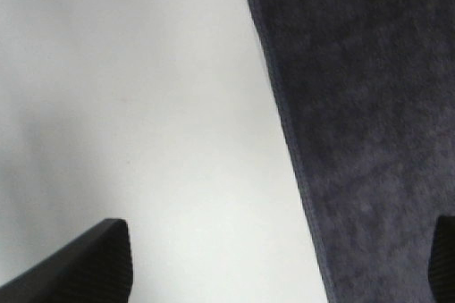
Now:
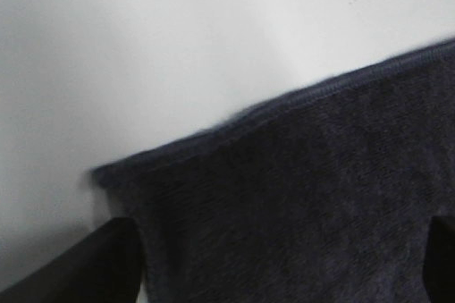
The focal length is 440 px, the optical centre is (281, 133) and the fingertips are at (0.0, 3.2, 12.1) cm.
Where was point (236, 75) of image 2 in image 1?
out of view
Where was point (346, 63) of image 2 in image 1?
out of view
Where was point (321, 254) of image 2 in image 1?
[344, 0]
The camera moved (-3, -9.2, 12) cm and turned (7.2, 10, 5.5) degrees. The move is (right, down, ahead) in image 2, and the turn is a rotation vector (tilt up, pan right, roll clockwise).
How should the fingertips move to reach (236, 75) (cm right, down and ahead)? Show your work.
Match in image 1: out of view, so can't triangulate
Depth by eye ≈ 15.1 cm
Right of the camera = (x − centre x) × depth / focal length = (236 − 281) × 15.1 / 440 = -1.5 cm
Down from the camera = (y − centre y) × depth / focal length = (75 − 133) × 15.1 / 440 = -2.0 cm
Offset = (right, down, depth) − fingertips = (-1.5, -2.0, 15.1) − (0.0, 3.2, 12.1) = (-1.5, -5.2, 3.0) cm
Between the fingers? no
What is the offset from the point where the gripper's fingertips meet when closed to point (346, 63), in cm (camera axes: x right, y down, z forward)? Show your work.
Match in image 1: out of view, so can't triangulate
Depth by eye ≈ 17.9 cm
Right of the camera = (x − centre x) × depth / focal length = (346 − 281) × 17.9 / 440 = 2.6 cm
Down from the camera = (y − centre y) × depth / focal length = (63 − 133) × 17.9 / 440 = -2.8 cm
Offset = (right, down, depth) − fingertips = (2.6, -2.8, 17.9) − (0.0, 3.2, 12.1) = (2.6, -6.0, 5.8) cm
Between the fingers? no
